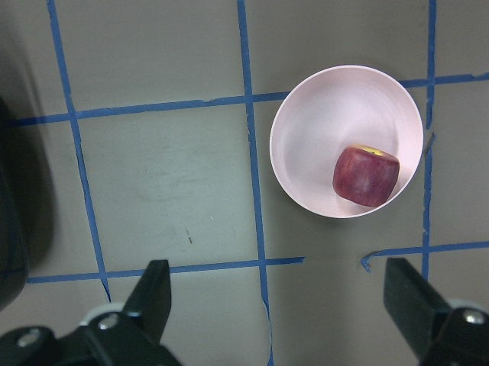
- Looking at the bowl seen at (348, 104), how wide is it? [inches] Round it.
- about 8 inches
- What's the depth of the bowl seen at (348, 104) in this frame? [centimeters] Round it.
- about 47 centimeters
